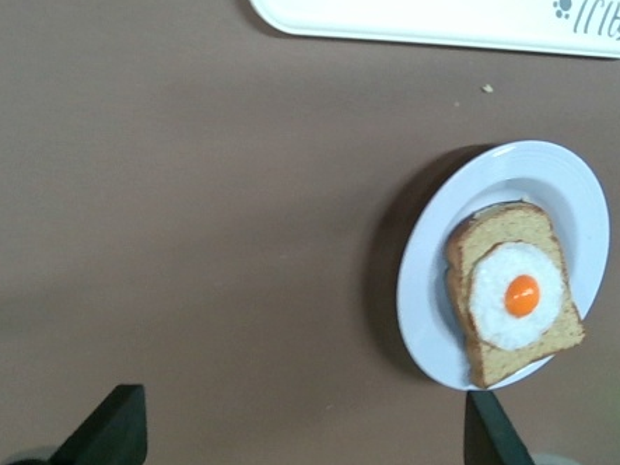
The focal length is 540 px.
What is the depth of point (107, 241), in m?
0.348
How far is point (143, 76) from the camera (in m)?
0.331
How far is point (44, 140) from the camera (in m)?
0.319
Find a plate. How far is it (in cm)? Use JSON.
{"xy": [542, 172], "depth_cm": 44.1}
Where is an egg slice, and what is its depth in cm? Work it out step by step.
Location: (518, 283)
Edge pixels: (516, 243), (516, 349)
Span in the image = 349 - 243 = 106 px
True span ≈ 8.9 cm
Depth = focal length * true span / span in the image = 540 * 8.9 / 106 = 45.3 cm
